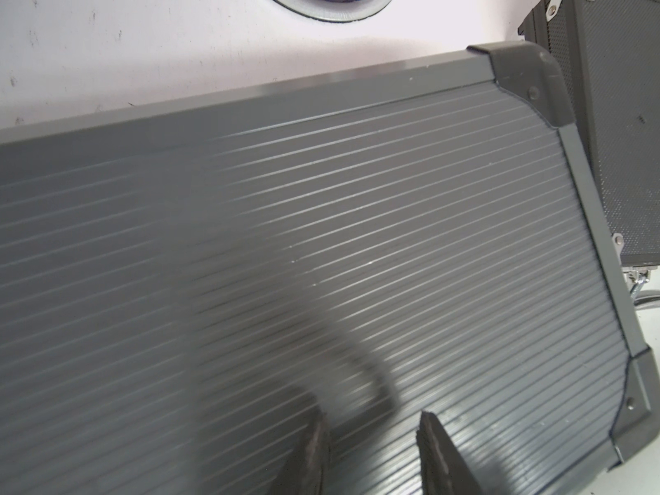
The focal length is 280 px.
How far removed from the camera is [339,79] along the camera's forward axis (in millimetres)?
112

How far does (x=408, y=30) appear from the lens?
0.770ft

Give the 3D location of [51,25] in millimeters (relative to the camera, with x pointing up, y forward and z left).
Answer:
(128, 185, 171)

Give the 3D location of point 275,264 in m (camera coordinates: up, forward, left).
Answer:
(-0.006, 0.100, 0.019)

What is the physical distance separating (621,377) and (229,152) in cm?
20.1

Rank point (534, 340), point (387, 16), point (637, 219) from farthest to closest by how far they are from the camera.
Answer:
point (387, 16) > point (637, 219) > point (534, 340)

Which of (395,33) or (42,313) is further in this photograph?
(395,33)

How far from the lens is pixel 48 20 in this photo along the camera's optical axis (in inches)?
7.27

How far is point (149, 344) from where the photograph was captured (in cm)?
9.0

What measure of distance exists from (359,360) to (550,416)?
0.302 feet

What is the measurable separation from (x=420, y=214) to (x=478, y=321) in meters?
0.05

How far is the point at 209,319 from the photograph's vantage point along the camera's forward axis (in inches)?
3.69

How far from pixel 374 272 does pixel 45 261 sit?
0.10 m

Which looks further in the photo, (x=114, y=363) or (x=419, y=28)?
(x=419, y=28)

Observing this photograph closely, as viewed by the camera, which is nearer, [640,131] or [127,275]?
[127,275]

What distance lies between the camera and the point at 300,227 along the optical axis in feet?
0.34

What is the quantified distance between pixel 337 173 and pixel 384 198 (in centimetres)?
2.1

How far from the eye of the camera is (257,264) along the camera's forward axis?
99mm

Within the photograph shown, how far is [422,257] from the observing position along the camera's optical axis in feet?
0.36

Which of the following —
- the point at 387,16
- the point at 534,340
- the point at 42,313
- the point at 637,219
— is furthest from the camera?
the point at 387,16

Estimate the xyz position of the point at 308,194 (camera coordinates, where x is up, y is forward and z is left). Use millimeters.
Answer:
(18, 105, 7)

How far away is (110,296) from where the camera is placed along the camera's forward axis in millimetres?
90

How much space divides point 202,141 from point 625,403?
0.711ft
